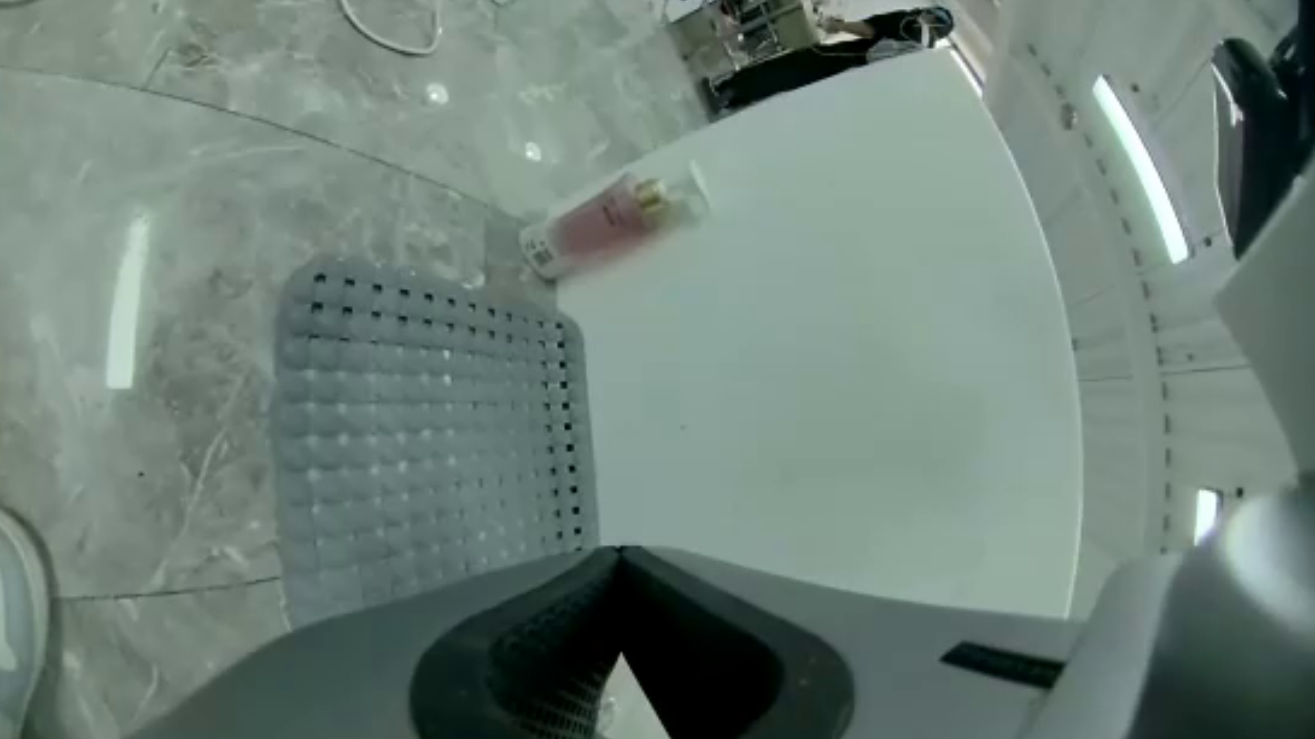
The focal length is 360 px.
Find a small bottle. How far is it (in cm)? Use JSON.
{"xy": [633, 208], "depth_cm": 39.5}
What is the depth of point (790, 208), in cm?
33.6
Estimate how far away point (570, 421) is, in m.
0.503
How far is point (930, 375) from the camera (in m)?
0.263
